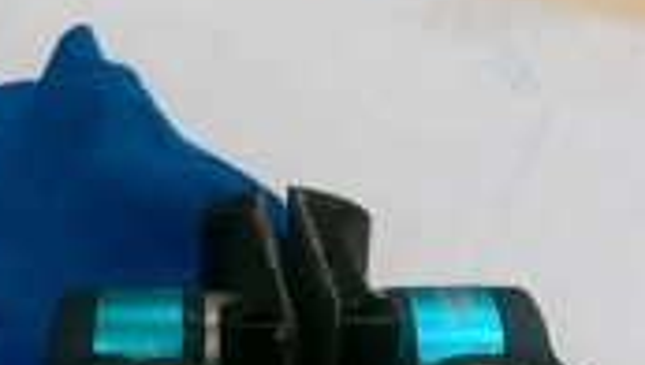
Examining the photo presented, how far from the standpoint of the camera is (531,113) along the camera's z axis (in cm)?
23.8

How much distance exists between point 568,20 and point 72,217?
0.542 feet

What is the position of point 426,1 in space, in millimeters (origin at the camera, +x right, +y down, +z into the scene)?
(32, -57, 276)

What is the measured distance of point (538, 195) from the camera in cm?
21.5

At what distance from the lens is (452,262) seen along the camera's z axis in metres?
0.199

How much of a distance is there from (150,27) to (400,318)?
204 millimetres

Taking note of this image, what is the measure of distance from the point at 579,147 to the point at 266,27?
4.02 inches

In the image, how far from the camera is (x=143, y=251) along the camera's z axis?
0.183m

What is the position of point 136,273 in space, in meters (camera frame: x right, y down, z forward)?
(-0.043, 0.021, 0.181)

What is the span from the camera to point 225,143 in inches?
8.94

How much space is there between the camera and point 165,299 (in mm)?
89

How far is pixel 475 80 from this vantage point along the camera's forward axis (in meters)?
0.248

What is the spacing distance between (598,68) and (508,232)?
0.072 m

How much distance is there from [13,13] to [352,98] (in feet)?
0.408

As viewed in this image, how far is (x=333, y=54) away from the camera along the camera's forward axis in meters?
0.257

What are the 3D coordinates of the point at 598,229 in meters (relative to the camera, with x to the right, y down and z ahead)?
(0.065, 0.012, 0.207)

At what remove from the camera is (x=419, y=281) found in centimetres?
19.4
